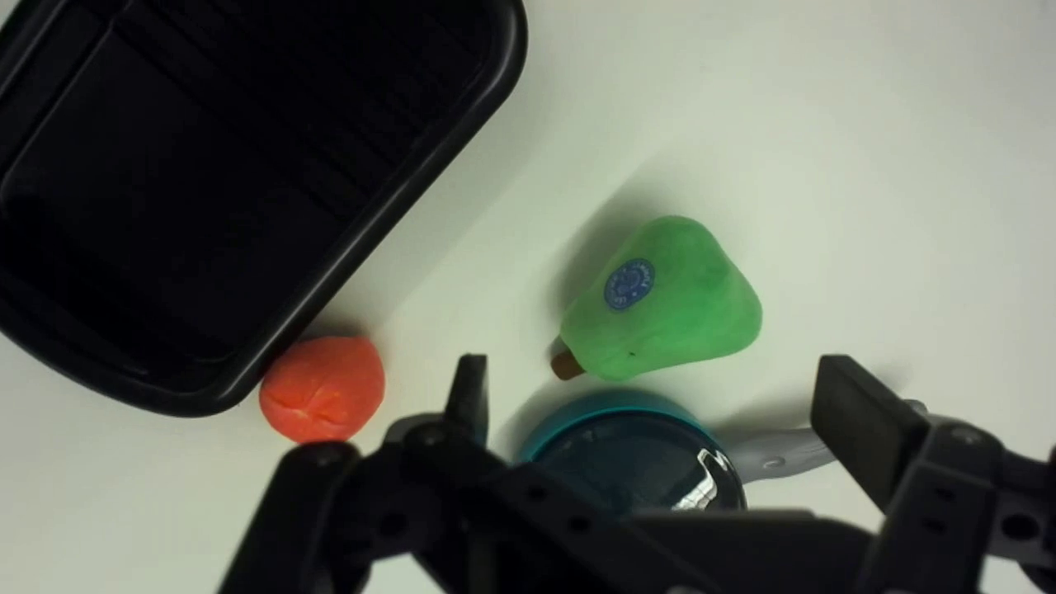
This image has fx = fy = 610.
### Suppose the picture is mirrored top-to-bottom. Is the pear at (x=669, y=310) then to the left or right of the orange at (x=324, y=380)?
Right.

### If a crop box centered on the orange at (x=324, y=380) were slid until it was centered on the pear at (x=669, y=310), would it slide right or left?
Right.

